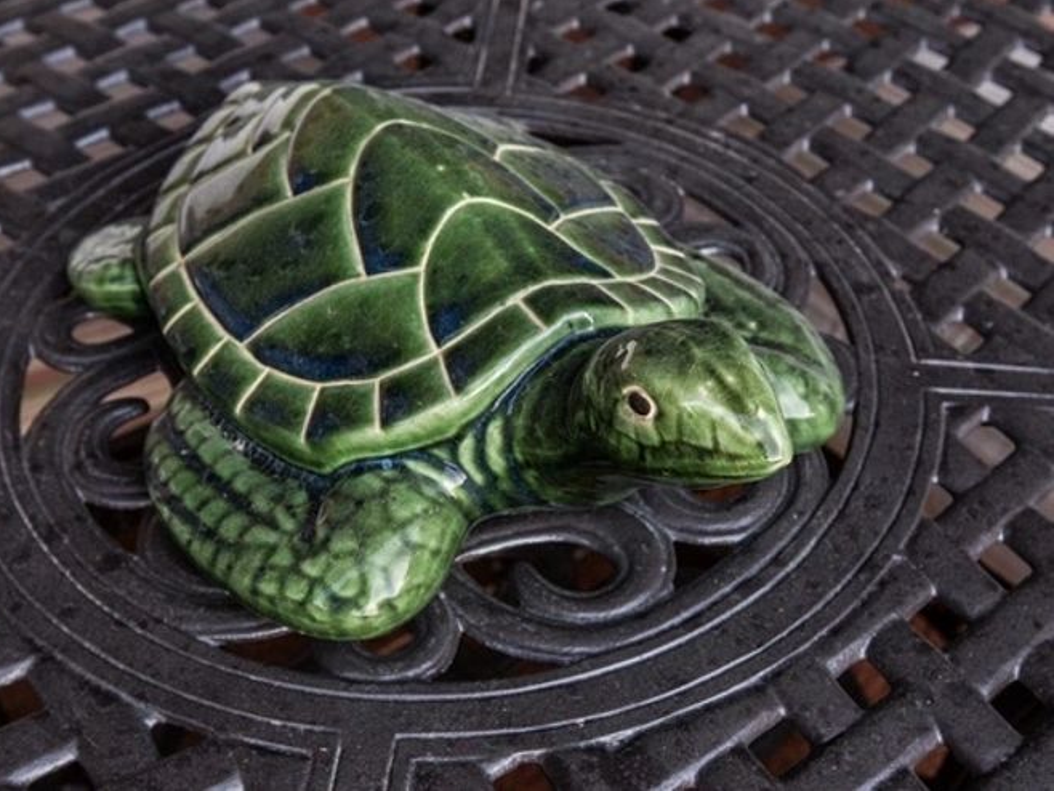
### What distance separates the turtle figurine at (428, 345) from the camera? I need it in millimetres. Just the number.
483

